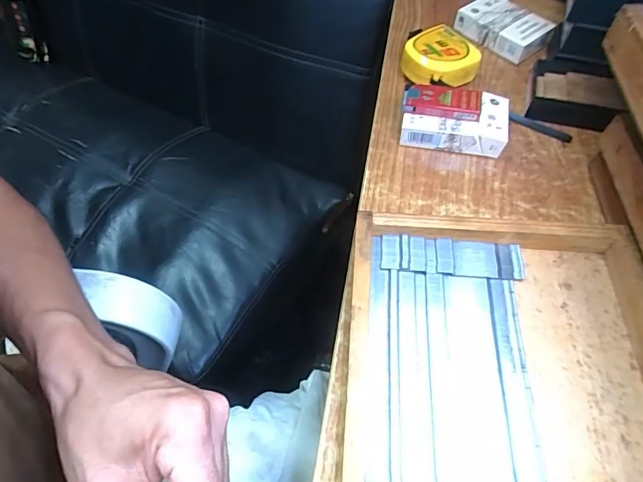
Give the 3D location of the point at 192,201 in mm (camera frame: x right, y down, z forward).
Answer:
(-241, -74, 798)

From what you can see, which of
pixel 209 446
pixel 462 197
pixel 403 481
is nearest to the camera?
pixel 209 446

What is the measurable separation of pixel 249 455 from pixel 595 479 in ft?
0.849

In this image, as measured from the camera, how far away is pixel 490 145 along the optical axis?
0.373 m

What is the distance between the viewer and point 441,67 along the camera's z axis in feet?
1.341

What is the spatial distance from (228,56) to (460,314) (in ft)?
2.355

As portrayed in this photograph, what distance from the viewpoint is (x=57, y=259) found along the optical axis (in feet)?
1.061

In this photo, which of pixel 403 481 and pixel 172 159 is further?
pixel 172 159

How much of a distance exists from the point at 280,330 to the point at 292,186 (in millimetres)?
330

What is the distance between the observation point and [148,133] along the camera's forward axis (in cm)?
91.1

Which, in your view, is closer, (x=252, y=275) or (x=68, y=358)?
(x=68, y=358)

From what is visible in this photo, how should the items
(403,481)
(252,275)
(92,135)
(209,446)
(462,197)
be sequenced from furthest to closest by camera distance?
(92,135) → (252,275) → (462,197) → (403,481) → (209,446)

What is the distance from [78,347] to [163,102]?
0.843 metres

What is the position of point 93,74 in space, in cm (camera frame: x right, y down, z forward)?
(-57.0, -41.5, 106.6)

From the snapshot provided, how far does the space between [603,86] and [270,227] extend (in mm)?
541

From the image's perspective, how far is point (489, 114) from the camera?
0.378 metres

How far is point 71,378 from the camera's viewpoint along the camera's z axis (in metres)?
0.248

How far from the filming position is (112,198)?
0.827m

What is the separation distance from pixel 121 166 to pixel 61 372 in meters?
0.711

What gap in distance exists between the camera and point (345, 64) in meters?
0.719

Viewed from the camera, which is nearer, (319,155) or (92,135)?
(319,155)

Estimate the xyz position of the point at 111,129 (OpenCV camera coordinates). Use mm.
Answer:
(-471, -250, 955)

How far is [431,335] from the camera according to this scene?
29.1cm
